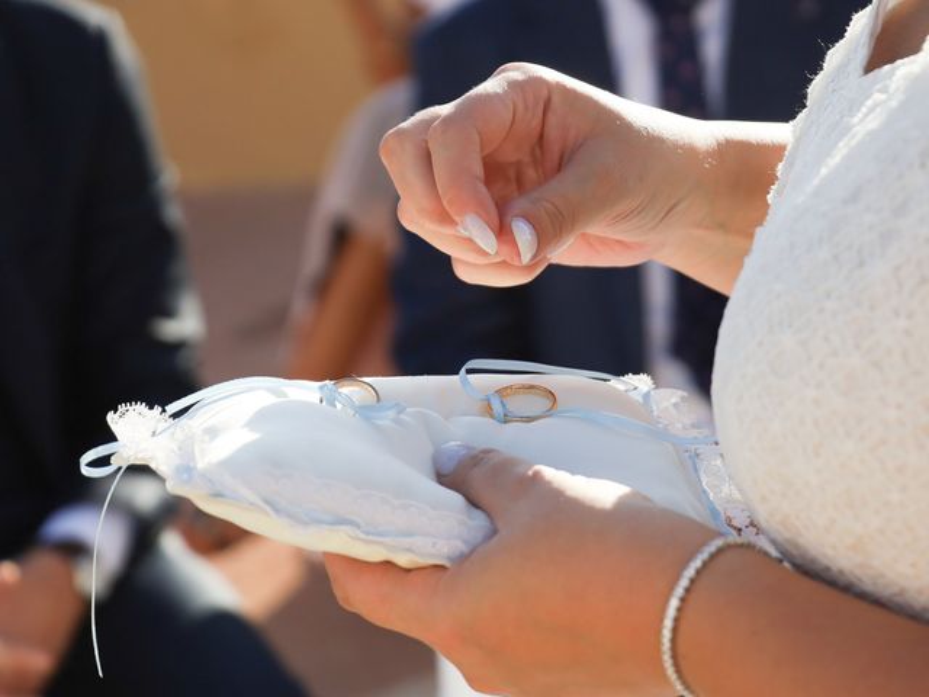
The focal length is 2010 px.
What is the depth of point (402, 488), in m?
0.647
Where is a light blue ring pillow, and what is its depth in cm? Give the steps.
Location: (391, 447)
Edges: (82, 465), (713, 443)
Apparent size = sqrt((713 - 82)^2 + (465 - 443)^2) = 631 px
Physical size ≈ 21.0 cm
Depth = focal length * physical size / apparent size = 2010 * 21.0 / 631 = 66.9 cm
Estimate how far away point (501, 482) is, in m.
0.660
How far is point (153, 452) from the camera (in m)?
0.663
